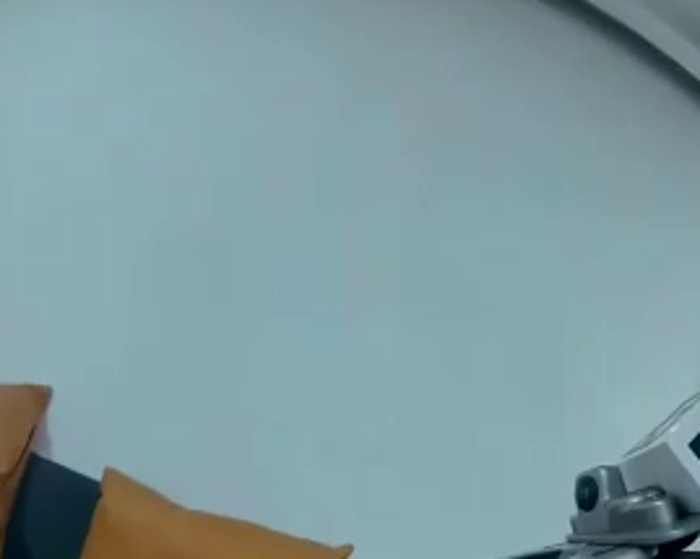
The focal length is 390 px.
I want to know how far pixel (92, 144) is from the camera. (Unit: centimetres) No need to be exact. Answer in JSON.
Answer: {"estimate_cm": 99}
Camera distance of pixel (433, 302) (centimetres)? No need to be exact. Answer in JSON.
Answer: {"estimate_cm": 98}
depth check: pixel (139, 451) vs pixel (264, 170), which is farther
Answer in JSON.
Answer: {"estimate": "pixel (264, 170)"}
